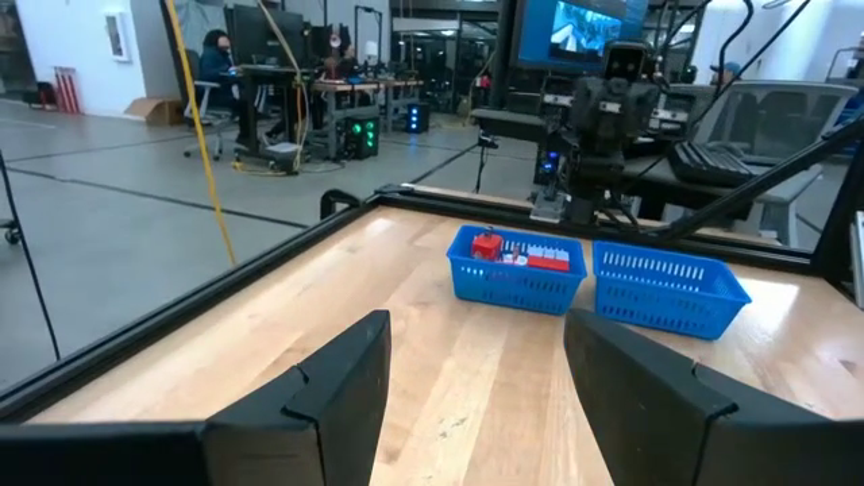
How far should I advance the hand so its fingertips are level with the blue tray @ (520,288)?
(A) 290.9 cm (B) 34.1 cm (C) 142.4 cm (D) 69.7 cm
B
To get my fingers lined up with the blue tray @ (520,288), which way and how far do I move sideways?
(A) right: 8.1 cm (B) left: 8.1 cm
A
